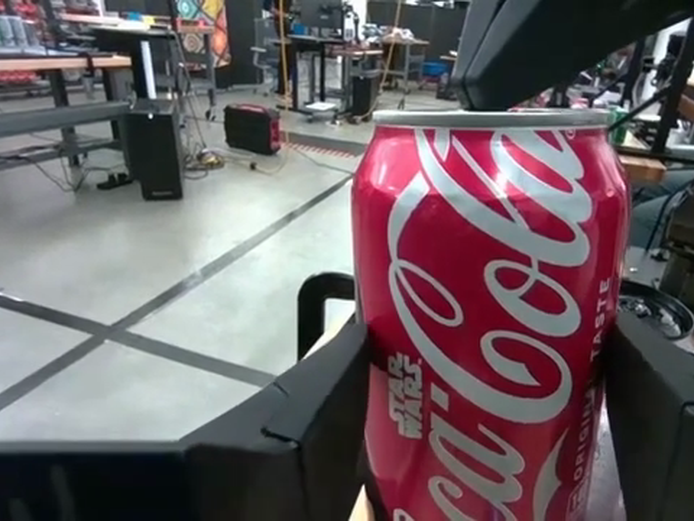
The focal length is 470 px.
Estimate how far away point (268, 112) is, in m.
4.251
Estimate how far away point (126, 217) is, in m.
2.910
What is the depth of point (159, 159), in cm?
317.0
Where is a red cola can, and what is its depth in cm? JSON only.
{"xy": [490, 303], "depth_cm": 8.5}
